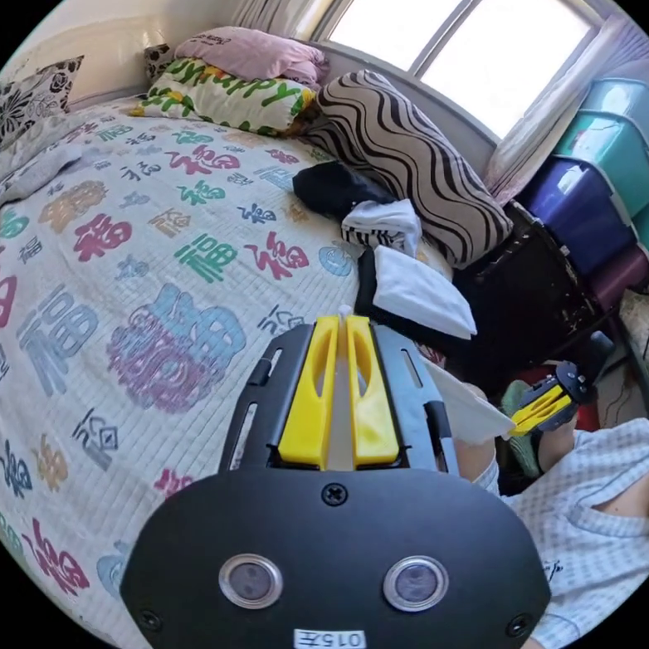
* **estimated depth of the spot at pixel [241, 378]:** 0.291 m
* **estimated depth of the spot at pixel [480, 285]:** 0.797 m
* **estimated depth of the spot at pixel [463, 139]:** 0.851 m
* **estimated depth of the spot at pixel [505, 148]:** 0.740 m
* **estimated depth of the spot at pixel [377, 256]:** 0.457 m
* **estimated depth of the spot at pixel [280, 118]:** 0.737 m
